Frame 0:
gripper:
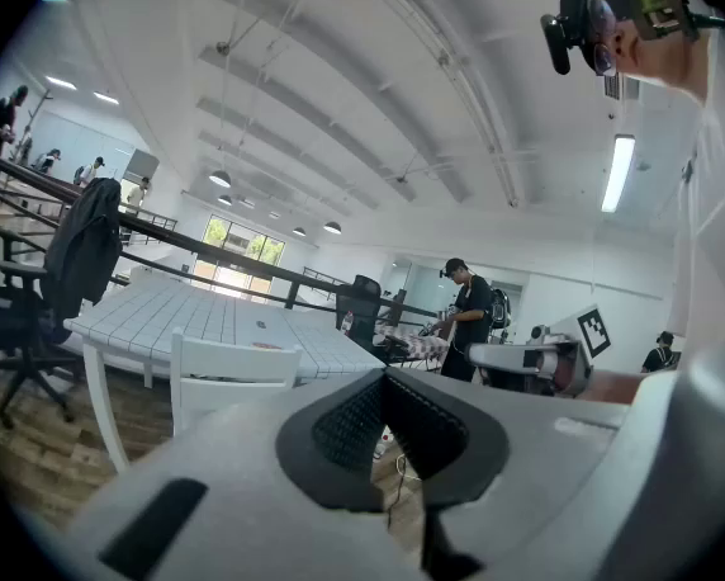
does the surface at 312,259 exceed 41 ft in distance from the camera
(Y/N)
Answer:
N
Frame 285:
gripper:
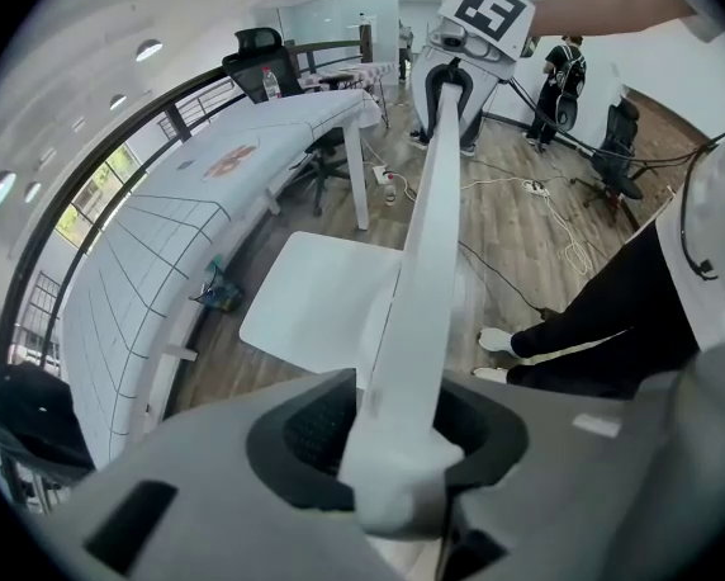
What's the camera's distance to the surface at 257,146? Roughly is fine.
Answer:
approximately 1 ft
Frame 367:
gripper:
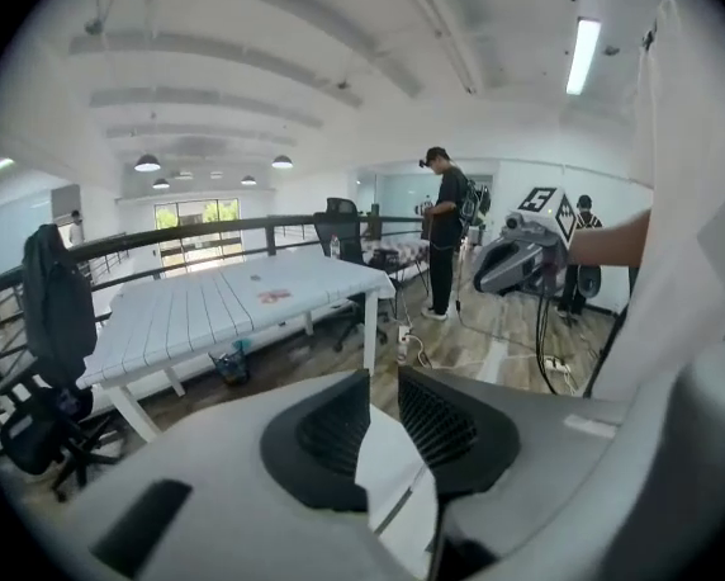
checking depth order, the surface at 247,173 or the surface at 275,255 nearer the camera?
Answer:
the surface at 275,255
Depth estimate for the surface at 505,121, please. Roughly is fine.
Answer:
approximately 6 ft
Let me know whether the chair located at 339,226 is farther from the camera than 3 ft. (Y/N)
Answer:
Y
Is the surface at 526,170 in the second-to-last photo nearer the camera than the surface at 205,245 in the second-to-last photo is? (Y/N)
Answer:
N
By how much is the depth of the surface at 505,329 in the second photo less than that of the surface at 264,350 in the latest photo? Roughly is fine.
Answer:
2 ft
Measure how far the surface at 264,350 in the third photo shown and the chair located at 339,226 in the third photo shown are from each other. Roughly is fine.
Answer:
approximately 4 ft
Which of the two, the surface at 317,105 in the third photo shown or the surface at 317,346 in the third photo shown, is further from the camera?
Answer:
the surface at 317,105 in the third photo shown
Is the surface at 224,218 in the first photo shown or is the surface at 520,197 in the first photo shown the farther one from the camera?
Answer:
the surface at 224,218 in the first photo shown
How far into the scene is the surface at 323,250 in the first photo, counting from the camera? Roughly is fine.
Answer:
approximately 20 ft
